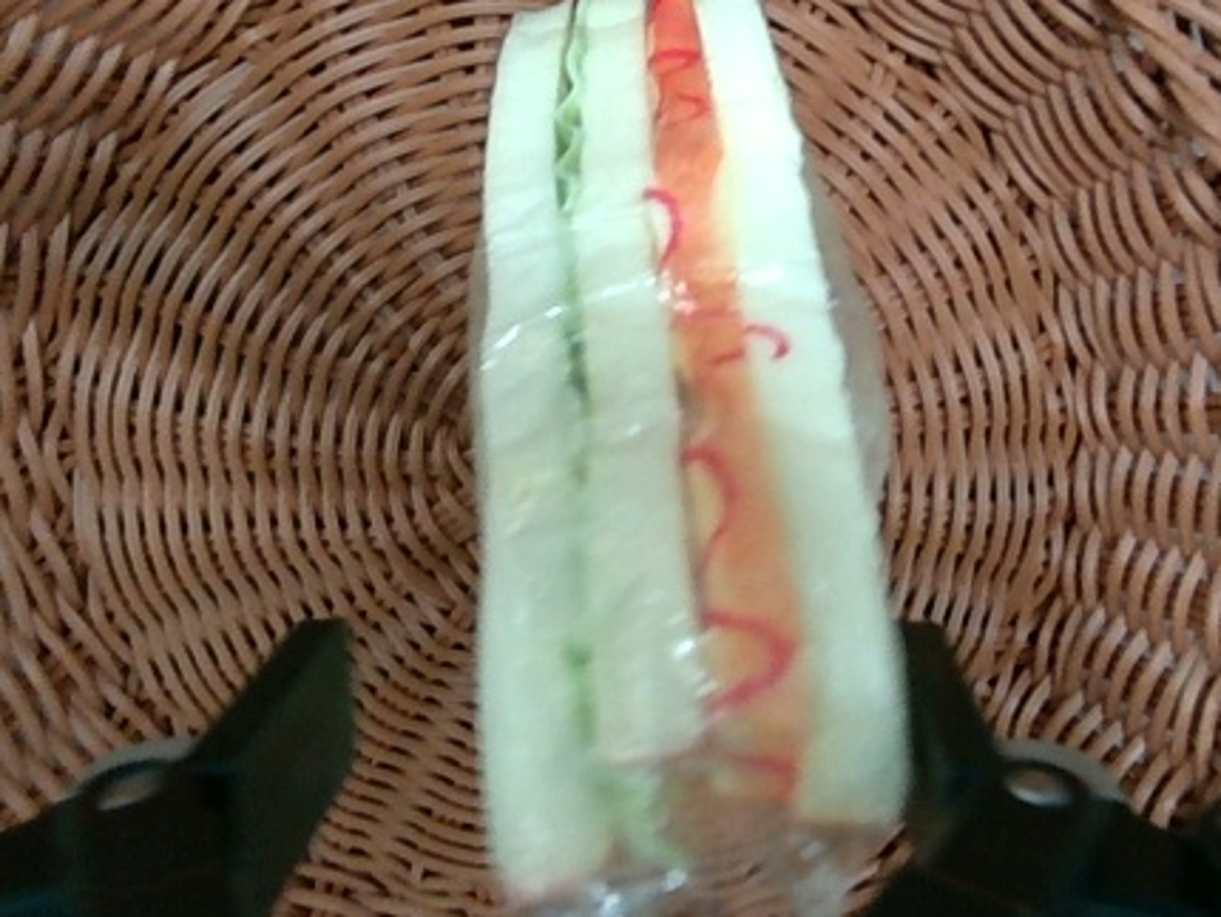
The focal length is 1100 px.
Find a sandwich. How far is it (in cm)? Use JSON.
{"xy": [682, 546], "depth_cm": 13.2}
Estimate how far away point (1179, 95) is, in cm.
18.4
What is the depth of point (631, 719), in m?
0.128
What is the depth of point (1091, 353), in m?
0.227
